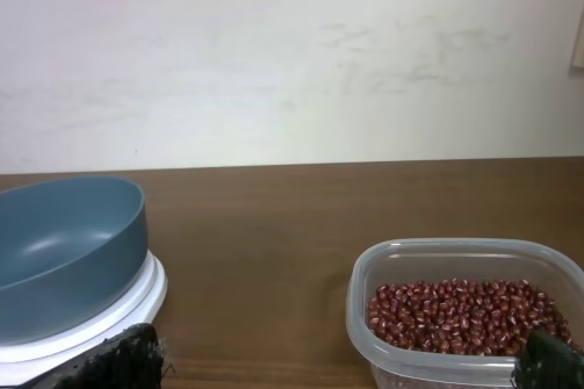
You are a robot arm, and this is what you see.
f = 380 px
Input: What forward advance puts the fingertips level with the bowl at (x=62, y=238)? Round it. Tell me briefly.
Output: 24 centimeters more.
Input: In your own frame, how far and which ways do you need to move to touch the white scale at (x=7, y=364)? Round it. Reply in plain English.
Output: 25 centimeters to the left, 15 centimeters down and 13 centimeters forward to reach the white scale at (x=7, y=364).
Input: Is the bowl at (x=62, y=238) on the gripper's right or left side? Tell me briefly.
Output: Left.
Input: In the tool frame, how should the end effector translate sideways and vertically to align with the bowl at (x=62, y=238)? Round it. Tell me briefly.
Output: You'd move 27 centimeters to the left and 11 centimeters down.
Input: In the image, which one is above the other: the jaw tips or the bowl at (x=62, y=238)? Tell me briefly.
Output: The bowl at (x=62, y=238) appears above the jaw tips in the image.
